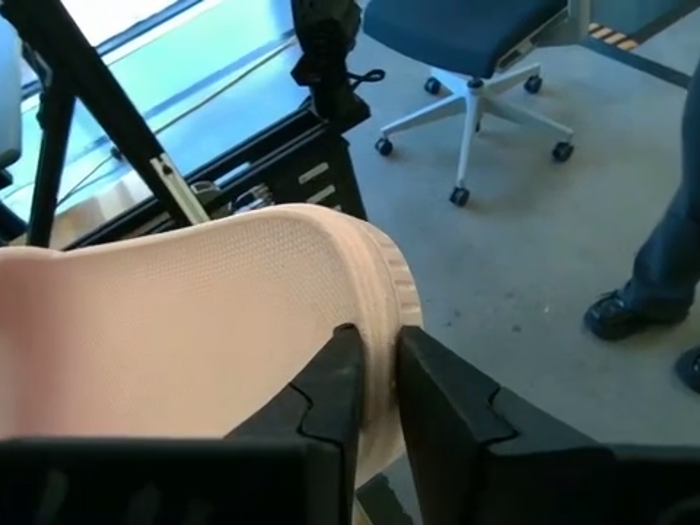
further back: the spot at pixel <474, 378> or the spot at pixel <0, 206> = The spot at pixel <0, 206>
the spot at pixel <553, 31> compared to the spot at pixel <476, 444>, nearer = The spot at pixel <476, 444>
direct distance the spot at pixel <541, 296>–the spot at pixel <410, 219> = 485 millimetres
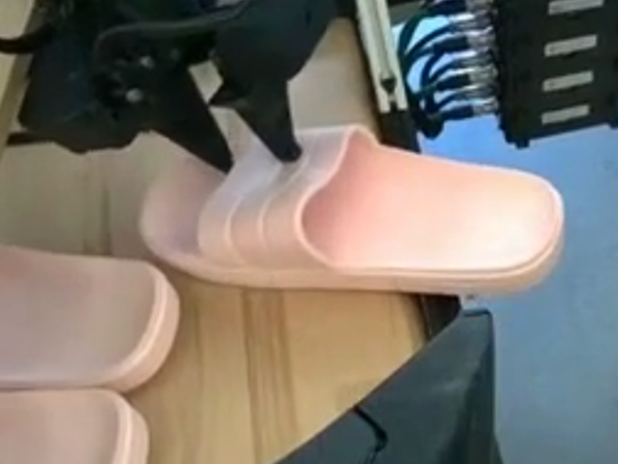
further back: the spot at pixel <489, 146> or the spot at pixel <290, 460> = The spot at pixel <489, 146>
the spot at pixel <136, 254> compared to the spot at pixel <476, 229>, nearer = The spot at pixel <476, 229>
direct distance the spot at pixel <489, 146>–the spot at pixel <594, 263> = 331 millimetres
